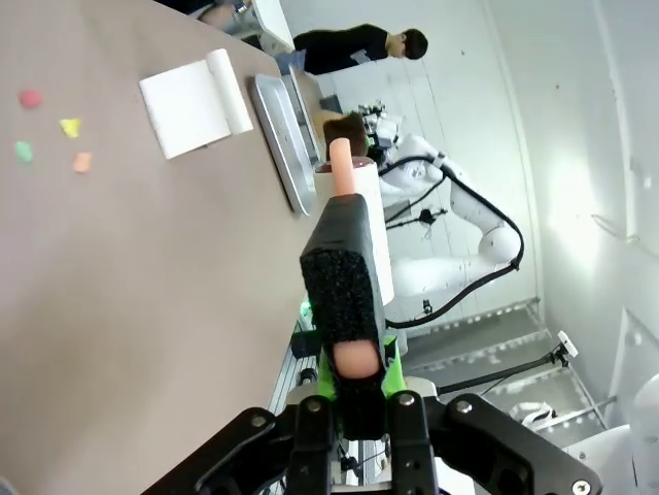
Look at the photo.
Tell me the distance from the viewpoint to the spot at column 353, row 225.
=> I'd estimate 110 mm.
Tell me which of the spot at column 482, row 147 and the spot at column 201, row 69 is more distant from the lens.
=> That's the spot at column 482, row 147.
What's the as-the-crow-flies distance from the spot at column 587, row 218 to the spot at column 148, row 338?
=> Close to 3322 mm.
